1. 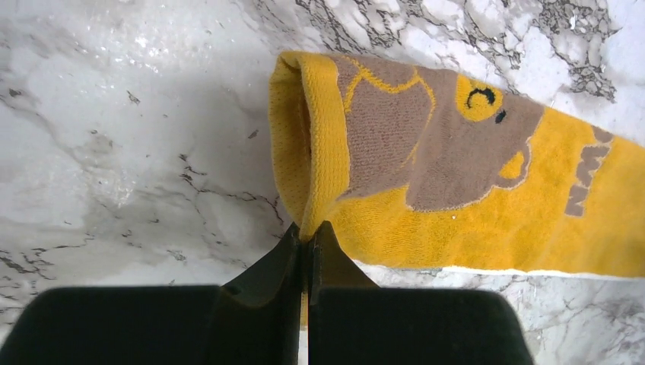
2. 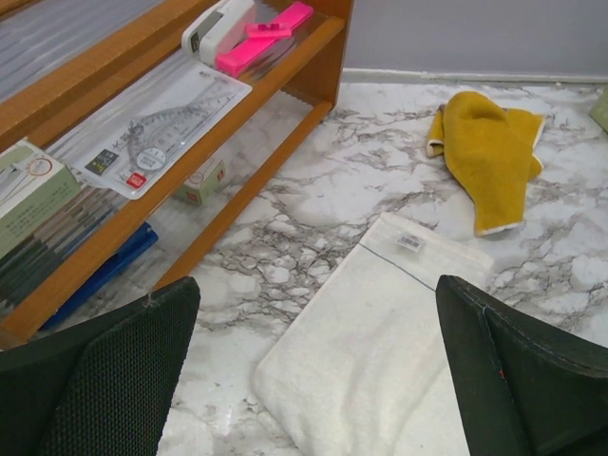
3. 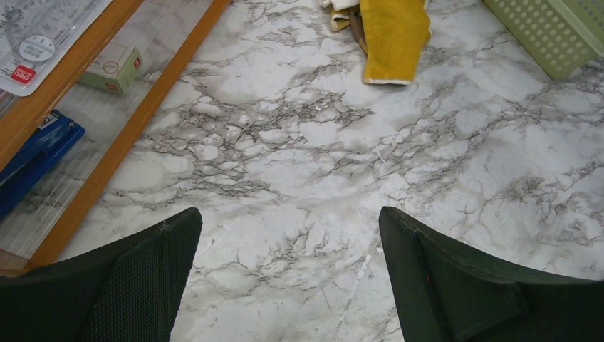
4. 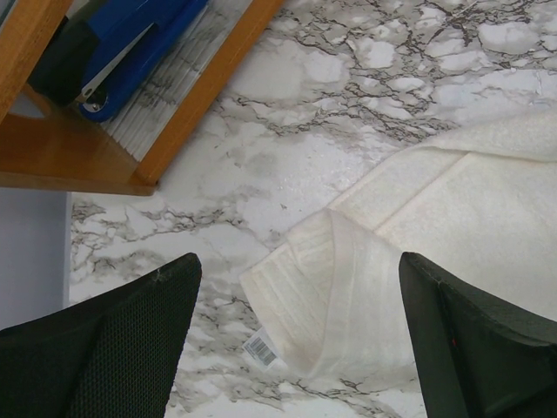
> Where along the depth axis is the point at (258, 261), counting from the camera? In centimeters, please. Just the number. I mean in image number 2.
50.7
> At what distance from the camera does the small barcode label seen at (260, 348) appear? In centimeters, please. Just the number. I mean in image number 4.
31.5
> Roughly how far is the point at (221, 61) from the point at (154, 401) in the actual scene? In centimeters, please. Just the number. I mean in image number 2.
39.9
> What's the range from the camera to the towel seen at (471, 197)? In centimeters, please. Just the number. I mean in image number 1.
22.5
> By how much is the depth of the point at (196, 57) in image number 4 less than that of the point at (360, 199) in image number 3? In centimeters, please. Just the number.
9.9
